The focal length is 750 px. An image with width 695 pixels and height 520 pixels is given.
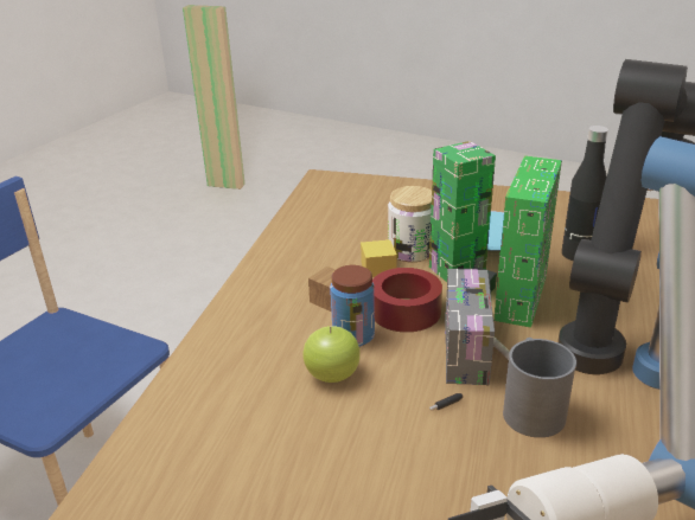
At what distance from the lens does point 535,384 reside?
877 mm

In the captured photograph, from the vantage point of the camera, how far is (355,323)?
3.484 ft

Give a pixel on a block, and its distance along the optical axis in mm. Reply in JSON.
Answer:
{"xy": [377, 256], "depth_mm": 1240}

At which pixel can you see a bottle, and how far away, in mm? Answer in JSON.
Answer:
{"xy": [586, 193], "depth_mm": 1219}

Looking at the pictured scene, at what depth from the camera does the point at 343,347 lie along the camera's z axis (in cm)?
98.6

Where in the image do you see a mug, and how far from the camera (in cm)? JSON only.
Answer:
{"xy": [539, 396], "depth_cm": 88.4}

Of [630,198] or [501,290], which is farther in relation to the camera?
[501,290]

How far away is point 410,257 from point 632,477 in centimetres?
66.0

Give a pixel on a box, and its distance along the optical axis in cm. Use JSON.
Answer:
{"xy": [460, 207], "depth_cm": 115.8}

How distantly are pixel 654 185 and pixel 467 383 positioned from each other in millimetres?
378

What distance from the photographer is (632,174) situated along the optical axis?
0.949 meters

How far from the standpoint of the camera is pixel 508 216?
1.044 m

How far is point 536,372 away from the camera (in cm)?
96.2

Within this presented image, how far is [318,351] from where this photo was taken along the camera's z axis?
98.5 cm

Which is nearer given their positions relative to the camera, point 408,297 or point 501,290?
point 501,290

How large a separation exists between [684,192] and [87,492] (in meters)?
0.734

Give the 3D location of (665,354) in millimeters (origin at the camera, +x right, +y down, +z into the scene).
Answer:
(324, 96, 744)

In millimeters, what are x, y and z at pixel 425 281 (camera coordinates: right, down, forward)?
(122, 34, 1163)

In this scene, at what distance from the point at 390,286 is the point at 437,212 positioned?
0.472 feet

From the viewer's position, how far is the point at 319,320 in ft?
3.781

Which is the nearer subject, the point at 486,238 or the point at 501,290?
the point at 501,290
